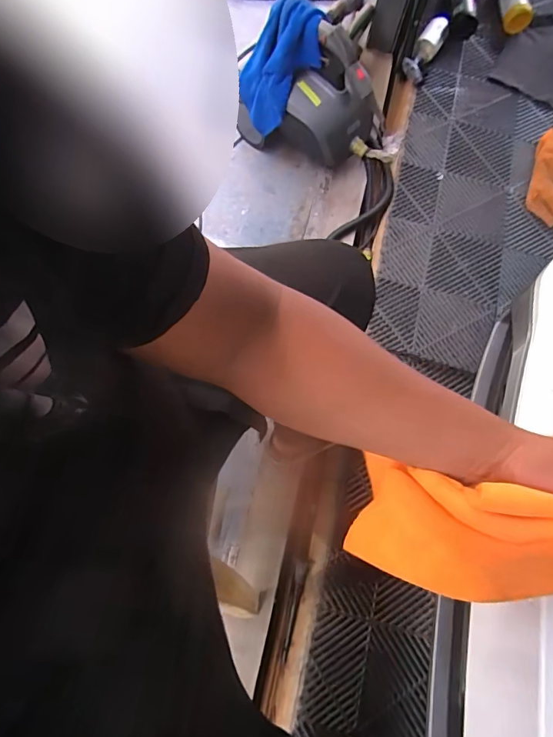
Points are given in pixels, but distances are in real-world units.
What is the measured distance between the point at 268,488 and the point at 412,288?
0.64 meters

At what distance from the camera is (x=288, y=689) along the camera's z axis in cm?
91.8

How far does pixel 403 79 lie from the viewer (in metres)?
1.38

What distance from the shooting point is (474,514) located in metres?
0.35

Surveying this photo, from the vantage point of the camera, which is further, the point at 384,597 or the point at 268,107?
the point at 268,107

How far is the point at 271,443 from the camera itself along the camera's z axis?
3.352 feet

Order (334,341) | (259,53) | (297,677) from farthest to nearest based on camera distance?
(259,53) > (297,677) > (334,341)

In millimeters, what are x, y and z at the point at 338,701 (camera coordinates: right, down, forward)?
(123, 664, 885)

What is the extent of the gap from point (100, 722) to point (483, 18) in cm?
200.4

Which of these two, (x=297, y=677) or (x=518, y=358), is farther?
(x=297, y=677)

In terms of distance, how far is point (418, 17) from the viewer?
125.4 centimetres

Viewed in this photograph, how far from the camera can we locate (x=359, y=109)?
108.7 centimetres

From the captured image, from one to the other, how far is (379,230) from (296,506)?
0.77m

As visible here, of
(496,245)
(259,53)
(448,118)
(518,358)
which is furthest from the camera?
(448,118)

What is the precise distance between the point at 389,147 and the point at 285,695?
1443 millimetres

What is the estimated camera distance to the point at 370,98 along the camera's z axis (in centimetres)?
104.2

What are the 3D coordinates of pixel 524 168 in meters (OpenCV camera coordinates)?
(0.735, -0.593, 1.297)

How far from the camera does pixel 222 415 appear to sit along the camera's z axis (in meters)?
0.50

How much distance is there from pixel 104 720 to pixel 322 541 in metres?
0.64

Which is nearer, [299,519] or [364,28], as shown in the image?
[299,519]

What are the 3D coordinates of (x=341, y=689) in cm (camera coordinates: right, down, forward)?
(13.2, 64.8, 89.4)

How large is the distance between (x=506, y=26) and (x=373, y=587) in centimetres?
176.5

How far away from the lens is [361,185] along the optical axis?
1.23m
